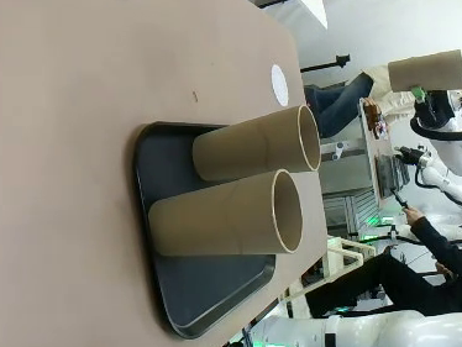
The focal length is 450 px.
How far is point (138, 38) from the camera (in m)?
0.48
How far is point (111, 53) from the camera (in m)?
0.43
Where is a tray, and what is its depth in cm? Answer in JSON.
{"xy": [203, 287], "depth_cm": 58.0}
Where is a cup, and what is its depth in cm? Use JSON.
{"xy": [274, 141], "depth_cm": 51.9}
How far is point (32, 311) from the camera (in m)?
0.32
